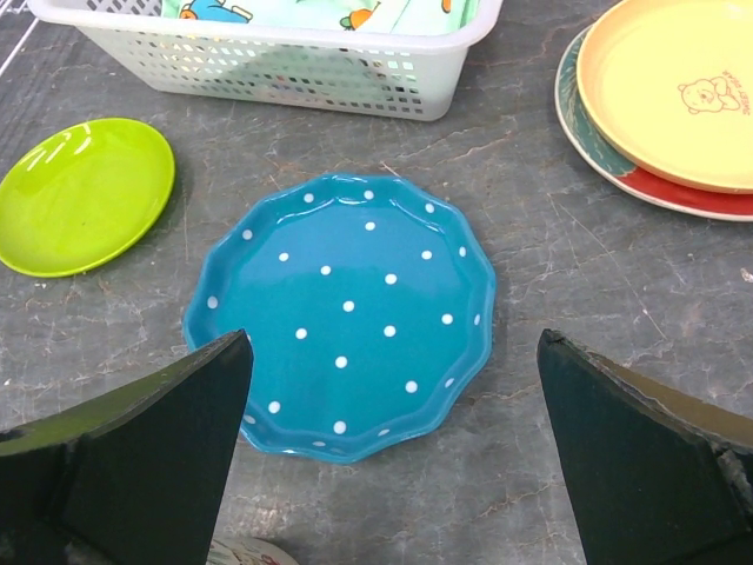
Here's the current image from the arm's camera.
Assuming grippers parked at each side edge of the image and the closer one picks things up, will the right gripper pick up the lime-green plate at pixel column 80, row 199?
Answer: no
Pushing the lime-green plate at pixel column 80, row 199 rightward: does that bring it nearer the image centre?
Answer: yes
